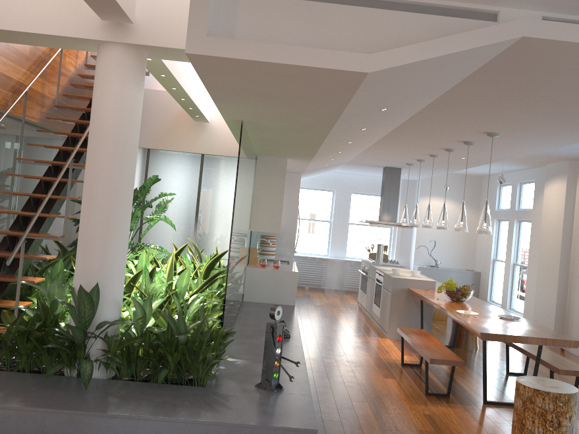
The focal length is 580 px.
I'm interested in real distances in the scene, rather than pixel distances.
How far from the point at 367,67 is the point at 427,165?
6.72m

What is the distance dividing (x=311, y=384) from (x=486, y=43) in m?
3.64

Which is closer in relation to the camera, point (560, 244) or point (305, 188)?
point (560, 244)

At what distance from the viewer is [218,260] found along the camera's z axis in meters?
6.56

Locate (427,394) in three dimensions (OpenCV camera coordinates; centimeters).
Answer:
(128, 164, 540)

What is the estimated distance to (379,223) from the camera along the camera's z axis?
9.78m

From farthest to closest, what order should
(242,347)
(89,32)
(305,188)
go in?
(305,188), (242,347), (89,32)

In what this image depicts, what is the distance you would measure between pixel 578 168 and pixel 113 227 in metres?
6.92

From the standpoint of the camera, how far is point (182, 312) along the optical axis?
14.9 feet

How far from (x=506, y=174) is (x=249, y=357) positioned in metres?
7.88

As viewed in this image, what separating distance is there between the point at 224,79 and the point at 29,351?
2.17 metres

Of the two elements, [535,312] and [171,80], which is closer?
[171,80]

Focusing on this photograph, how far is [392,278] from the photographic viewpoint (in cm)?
789

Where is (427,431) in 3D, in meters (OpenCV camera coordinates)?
(1.06, 1.64, 4.48)

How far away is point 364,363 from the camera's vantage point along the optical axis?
639 cm

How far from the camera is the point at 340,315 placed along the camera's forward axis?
9.38 m

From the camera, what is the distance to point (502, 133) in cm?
557

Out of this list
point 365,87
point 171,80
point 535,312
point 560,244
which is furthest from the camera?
point 535,312

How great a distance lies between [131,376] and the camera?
4089mm

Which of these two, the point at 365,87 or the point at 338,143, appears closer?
the point at 365,87

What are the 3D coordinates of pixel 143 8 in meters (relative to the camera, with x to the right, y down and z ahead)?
(-0.96, -1.37, 3.86)

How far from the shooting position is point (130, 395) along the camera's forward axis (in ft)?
11.8

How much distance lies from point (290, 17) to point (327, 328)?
5902mm
